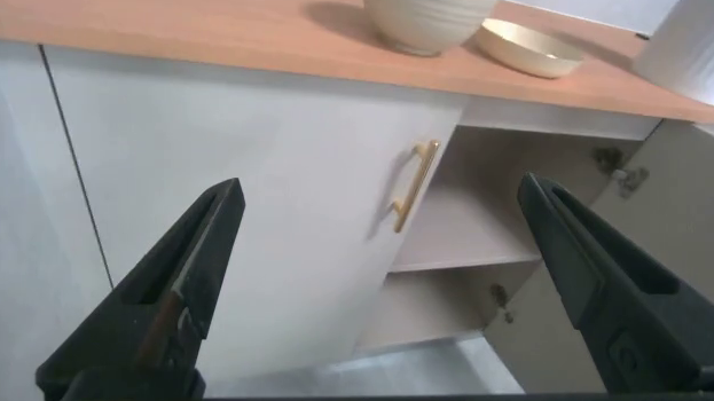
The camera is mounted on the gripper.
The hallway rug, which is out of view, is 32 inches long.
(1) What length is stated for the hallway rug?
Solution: 32 inches
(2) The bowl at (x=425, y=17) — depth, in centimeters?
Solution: 31.4 cm
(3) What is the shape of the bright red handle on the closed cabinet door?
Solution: The handle is gold, and bar-shaped.
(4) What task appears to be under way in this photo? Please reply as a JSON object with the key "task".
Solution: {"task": "opening or closing cabinet doors"}
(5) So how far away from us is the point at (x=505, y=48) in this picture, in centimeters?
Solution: 39.6 cm
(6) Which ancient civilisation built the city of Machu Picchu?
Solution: Machu Picchu was built by the Inca civilisation.
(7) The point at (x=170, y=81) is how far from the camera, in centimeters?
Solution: 28.2 cm
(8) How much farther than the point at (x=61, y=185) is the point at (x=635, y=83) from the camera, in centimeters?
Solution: 18.8 cm
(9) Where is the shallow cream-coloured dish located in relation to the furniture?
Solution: The shallow dish is on top of the wooden countertop, above the cabinet.
